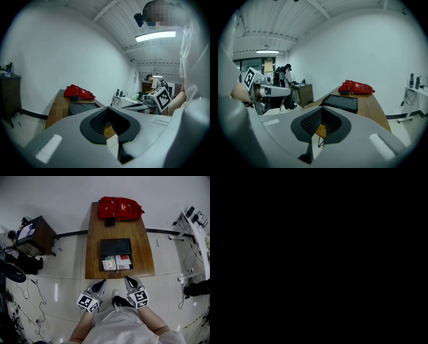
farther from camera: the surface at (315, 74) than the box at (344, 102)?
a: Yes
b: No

a

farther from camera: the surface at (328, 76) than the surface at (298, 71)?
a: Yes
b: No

b

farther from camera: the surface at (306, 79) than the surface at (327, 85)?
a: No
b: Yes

b

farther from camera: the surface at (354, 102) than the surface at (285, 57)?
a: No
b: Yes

a

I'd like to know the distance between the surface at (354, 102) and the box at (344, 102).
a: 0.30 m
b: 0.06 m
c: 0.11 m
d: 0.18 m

b

